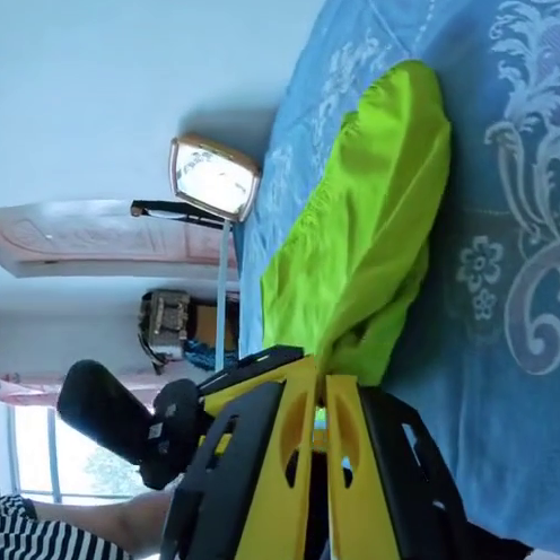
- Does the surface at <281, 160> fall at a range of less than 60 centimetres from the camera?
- no
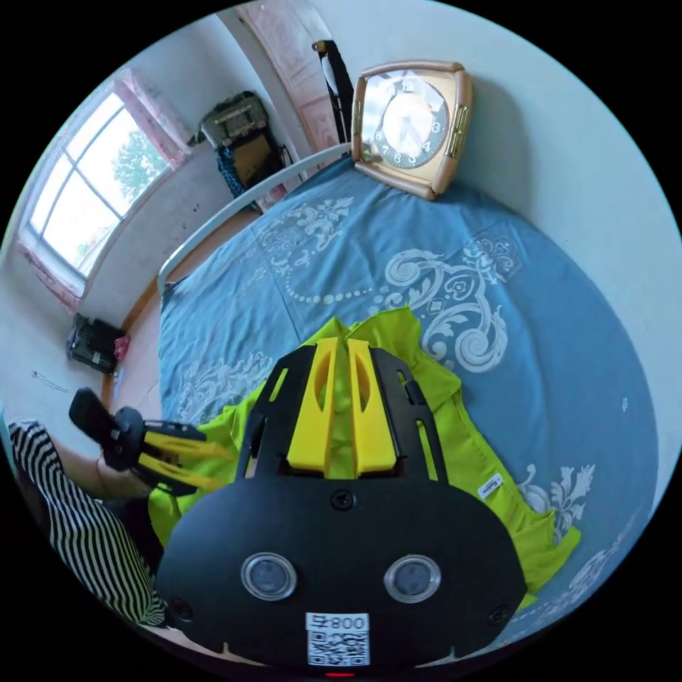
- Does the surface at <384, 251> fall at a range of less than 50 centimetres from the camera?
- yes
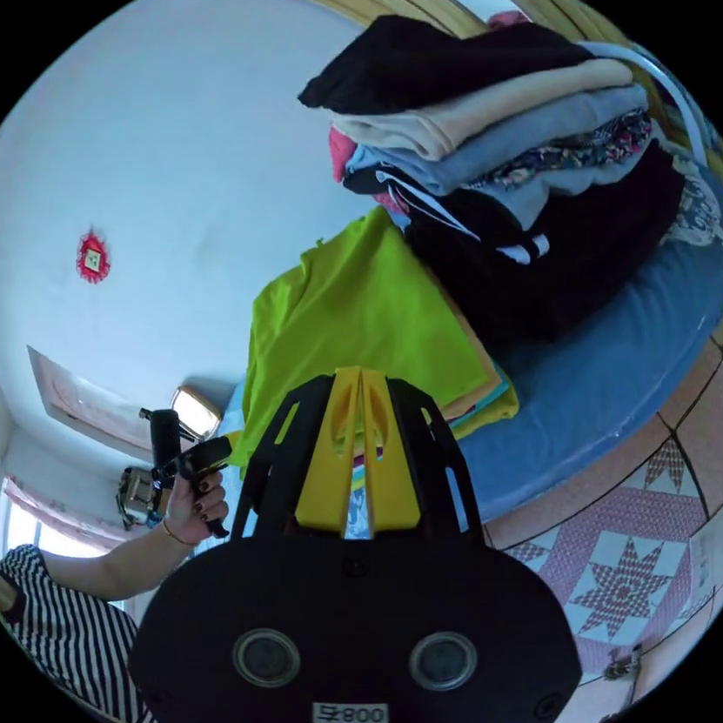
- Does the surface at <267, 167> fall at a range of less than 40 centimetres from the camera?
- no
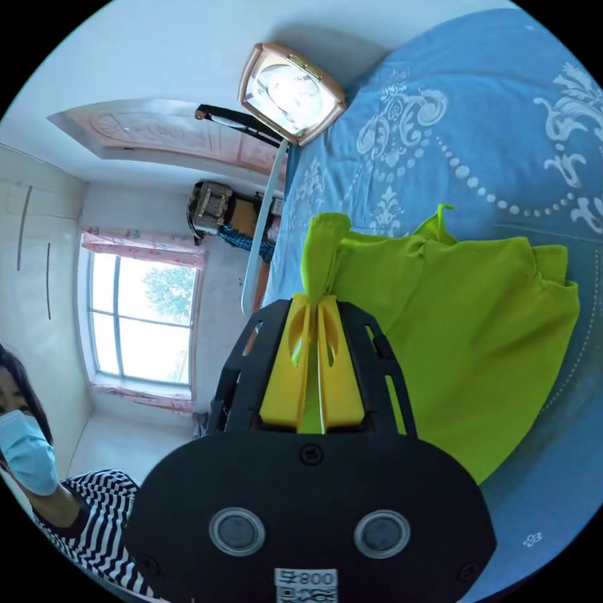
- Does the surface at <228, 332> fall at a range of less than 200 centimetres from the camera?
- no
